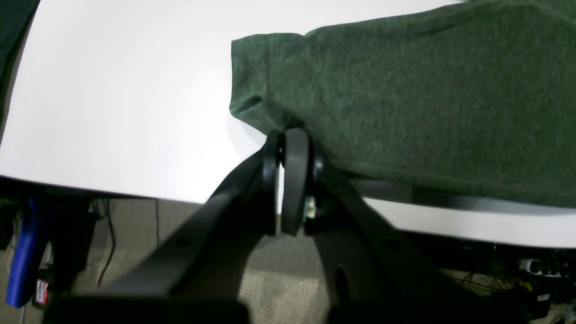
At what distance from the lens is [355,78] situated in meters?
0.141

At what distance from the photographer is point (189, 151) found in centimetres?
14.9

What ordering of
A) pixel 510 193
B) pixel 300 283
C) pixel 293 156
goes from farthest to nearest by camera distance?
1. pixel 300 283
2. pixel 510 193
3. pixel 293 156

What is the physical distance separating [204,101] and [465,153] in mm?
154

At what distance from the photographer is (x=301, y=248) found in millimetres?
750

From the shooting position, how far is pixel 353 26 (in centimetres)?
14.3

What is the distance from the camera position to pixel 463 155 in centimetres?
13.1

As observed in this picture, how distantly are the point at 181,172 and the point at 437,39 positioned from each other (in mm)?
170

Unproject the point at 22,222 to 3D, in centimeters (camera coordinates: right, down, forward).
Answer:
(-22.0, 4.8, 19.4)

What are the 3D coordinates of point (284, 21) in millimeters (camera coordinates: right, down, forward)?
(-5, -92, 157)

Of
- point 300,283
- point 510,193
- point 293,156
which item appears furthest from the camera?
point 300,283

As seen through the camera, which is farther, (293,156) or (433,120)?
(433,120)

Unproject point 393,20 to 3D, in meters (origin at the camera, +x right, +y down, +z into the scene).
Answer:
(0.059, -0.084, 0.143)

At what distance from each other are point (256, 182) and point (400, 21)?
0.129 m

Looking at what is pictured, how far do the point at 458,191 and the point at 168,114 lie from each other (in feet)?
0.570

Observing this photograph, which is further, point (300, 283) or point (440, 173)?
point (300, 283)

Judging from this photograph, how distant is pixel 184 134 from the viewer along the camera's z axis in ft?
0.494

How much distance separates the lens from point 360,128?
0.134 m

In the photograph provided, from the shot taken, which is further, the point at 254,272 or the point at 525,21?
the point at 254,272

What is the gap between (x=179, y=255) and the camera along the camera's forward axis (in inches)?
2.25

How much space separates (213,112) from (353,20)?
10.5cm

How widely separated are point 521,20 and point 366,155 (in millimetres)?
118

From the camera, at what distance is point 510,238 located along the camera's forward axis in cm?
13.0
